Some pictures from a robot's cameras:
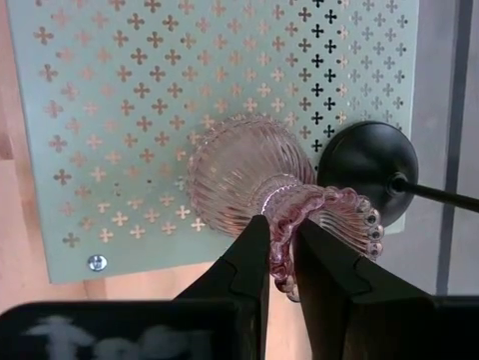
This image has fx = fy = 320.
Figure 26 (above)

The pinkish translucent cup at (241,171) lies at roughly 16.2 centimetres from the camera.
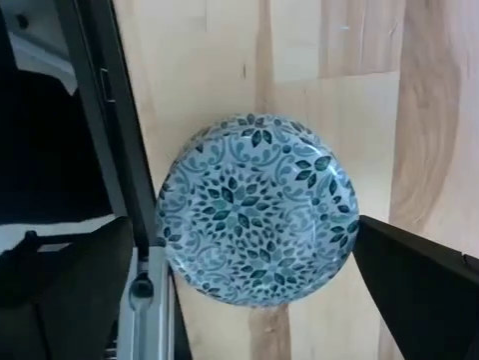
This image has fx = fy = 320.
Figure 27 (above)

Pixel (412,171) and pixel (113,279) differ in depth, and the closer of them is pixel (113,279).
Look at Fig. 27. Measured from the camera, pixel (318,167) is 9.8 centimetres away.
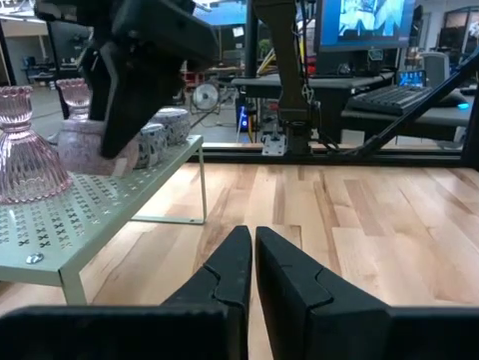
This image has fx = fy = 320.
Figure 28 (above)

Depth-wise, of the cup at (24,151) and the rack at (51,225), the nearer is the rack.
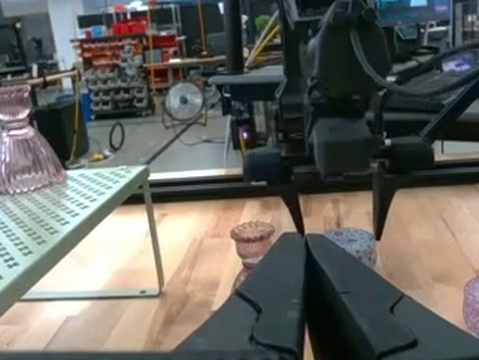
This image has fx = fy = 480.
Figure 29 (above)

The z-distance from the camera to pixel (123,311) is 51.3 centimetres.
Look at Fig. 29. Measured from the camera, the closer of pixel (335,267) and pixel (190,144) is pixel (335,267).
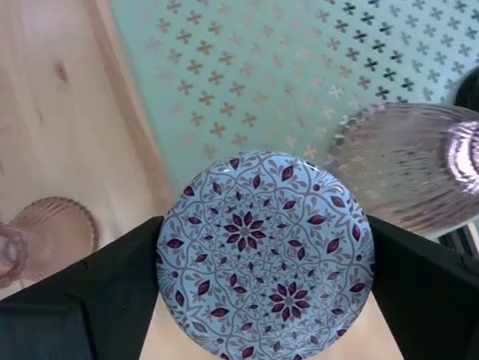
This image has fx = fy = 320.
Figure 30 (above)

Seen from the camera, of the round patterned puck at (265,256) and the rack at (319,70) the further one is the rack.
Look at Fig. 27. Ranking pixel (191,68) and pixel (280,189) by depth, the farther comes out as pixel (191,68).
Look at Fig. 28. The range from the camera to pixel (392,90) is 114.6 centimetres.
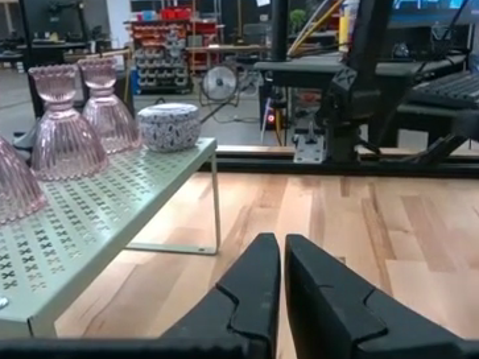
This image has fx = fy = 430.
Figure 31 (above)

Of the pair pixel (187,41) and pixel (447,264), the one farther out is pixel (187,41).
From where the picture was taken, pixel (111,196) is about 32.9 centimetres away.
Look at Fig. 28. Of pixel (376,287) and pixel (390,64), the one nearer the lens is pixel (376,287).
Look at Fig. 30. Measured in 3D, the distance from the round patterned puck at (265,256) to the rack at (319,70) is 11.5 centimetres.
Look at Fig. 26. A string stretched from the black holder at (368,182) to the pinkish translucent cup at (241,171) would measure 8.2 centimetres.
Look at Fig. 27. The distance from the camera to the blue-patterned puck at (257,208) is 10.3 centimetres.
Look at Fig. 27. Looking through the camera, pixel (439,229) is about 15.0 centimetres away.
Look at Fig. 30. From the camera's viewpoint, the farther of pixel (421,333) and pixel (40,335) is pixel (421,333).
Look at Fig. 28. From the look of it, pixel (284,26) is 56.8 centimetres from the camera.
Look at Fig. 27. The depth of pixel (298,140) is 9.6 centimetres.
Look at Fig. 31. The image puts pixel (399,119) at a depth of 103.5 centimetres.
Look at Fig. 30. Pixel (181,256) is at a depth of 8.7 centimetres.
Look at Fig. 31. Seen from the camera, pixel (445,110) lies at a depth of 95.1 centimetres.
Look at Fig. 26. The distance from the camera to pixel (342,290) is 6.1 centimetres.
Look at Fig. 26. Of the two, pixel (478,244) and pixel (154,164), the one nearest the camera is pixel (154,164).
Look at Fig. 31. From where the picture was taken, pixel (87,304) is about 44.4 centimetres away.
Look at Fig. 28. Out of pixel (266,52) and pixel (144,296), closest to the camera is pixel (144,296).
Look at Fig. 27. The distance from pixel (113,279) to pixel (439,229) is 13.9 centimetres.
